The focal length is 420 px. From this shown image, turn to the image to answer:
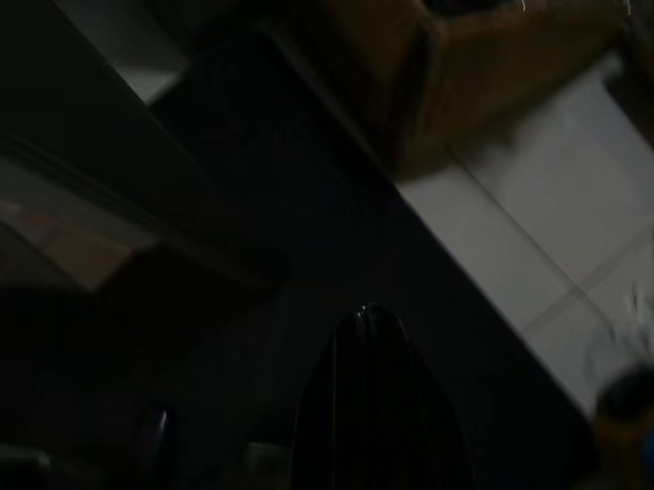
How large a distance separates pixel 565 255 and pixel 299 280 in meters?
0.454

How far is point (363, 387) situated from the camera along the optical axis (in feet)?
0.249

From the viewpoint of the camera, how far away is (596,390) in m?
0.623

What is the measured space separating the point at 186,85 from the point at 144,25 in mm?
178

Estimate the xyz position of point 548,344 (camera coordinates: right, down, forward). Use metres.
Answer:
(0.362, 0.161, 0.654)

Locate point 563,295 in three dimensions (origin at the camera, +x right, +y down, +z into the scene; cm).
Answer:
(39.8, 8.4, 67.2)

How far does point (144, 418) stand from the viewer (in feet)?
2.074

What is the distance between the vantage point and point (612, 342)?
640 millimetres

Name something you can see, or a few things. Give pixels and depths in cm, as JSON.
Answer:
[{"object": "tiled floor", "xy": [532, 235], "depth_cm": 70.5}]

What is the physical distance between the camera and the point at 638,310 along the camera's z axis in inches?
25.58

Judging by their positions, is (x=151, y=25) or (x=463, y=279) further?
(x=151, y=25)

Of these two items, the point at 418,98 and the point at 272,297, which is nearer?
the point at 418,98

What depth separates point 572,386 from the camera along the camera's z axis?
0.630m

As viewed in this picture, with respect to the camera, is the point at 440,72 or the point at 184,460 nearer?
the point at 440,72

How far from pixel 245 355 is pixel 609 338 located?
0.581 meters

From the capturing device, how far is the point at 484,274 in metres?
0.692

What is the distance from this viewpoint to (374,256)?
705mm

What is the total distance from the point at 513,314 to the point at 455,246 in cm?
14.5
